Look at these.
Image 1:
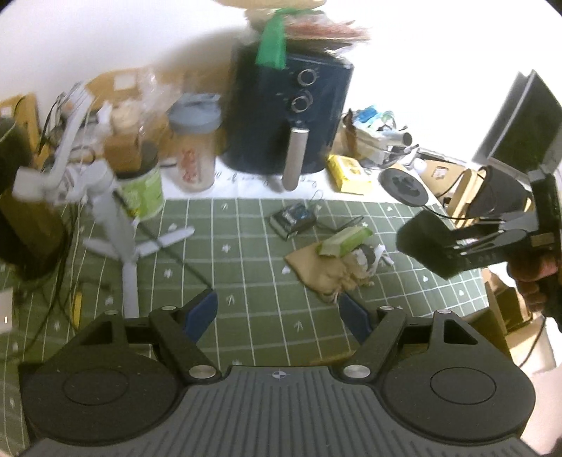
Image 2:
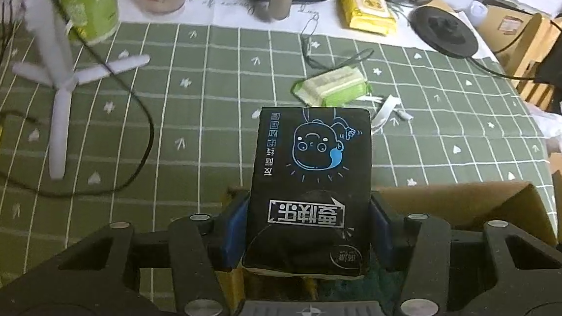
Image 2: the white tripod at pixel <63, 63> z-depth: 0.347 meters
